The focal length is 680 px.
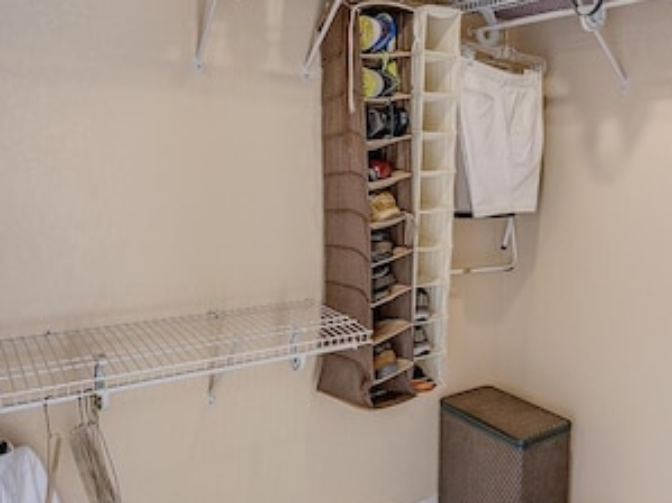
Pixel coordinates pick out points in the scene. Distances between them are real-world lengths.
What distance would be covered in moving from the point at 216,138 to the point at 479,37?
1006mm

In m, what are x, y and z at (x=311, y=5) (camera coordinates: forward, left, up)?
(2.08, 0.06, 0.74)

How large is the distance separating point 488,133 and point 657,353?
881mm

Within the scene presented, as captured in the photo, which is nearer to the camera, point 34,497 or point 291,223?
point 34,497

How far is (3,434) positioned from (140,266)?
0.52m

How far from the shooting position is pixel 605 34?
6.87ft

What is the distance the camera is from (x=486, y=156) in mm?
2171

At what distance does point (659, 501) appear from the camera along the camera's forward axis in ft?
6.58

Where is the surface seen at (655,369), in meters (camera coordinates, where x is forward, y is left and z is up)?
(1.99, -1.00, -0.37)

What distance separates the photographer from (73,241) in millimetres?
1855

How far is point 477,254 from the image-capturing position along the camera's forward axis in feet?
8.18

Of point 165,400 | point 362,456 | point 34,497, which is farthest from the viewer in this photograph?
point 362,456

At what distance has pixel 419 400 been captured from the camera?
2480mm

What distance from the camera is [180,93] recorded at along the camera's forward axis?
6.36 ft

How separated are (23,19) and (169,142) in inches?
16.7

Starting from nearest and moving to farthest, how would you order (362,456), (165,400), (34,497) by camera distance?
(34,497), (165,400), (362,456)

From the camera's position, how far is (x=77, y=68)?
182 cm

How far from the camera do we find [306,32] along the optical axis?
208 centimetres

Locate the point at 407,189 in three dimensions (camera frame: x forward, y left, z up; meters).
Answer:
(2.09, -0.23, 0.19)

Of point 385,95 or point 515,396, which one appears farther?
point 515,396

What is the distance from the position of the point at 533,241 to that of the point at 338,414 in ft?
3.07

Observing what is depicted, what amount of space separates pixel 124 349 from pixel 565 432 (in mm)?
1428

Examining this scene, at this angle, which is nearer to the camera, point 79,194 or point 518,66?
point 79,194
